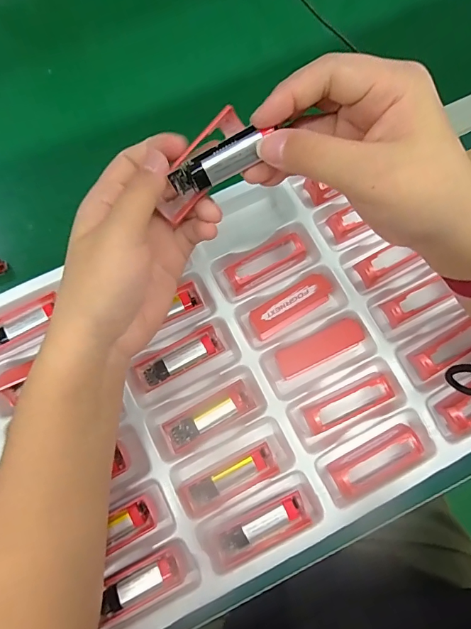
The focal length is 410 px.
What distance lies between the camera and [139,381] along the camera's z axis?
1.209 ft

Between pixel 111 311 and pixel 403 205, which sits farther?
pixel 111 311

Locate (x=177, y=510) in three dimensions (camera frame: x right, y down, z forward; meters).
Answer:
(-0.047, 0.160, 0.337)

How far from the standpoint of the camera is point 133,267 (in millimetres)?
235

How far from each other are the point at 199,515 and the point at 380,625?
172 millimetres

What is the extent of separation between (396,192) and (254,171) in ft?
0.277

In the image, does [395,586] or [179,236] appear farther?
[395,586]

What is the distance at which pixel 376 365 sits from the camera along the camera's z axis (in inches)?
14.96

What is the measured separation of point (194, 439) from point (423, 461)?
0.195 meters

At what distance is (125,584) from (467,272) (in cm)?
34.3

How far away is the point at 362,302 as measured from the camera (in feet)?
1.244

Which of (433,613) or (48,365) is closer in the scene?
(48,365)

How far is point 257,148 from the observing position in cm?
23.1

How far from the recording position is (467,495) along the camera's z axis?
1.243m

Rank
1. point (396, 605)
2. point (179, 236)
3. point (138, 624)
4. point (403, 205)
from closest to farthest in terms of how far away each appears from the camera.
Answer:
point (403, 205), point (179, 236), point (138, 624), point (396, 605)

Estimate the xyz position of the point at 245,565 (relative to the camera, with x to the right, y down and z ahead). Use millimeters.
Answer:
(8, 198, 327)

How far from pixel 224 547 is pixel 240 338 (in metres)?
0.173

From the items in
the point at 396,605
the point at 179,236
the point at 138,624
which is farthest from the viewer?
the point at 396,605

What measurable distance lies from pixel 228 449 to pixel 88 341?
0.188m

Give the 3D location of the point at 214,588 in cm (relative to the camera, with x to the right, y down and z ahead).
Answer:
(-1.6, 21.1, 31.9)

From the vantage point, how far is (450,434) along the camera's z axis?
0.370 metres

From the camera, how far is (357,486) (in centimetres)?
35.2

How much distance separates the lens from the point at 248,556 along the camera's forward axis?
0.330m
